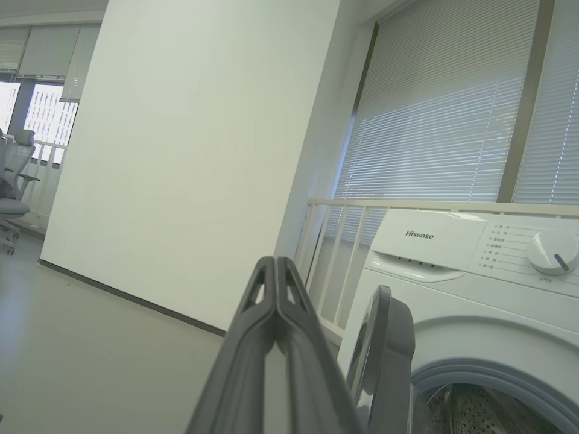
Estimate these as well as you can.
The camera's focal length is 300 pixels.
Quick one: depth of point (66, 372)? That's 0.99 meters.
How much distance separates the camera from point (108, 365)? About 1.11 meters.
How big is the depth gap between point (38, 307) and point (554, 207)? About 0.37 meters.
How far apart are point (450, 107) and point (66, 372) in real space, point to point? It's about 1.90 meters.
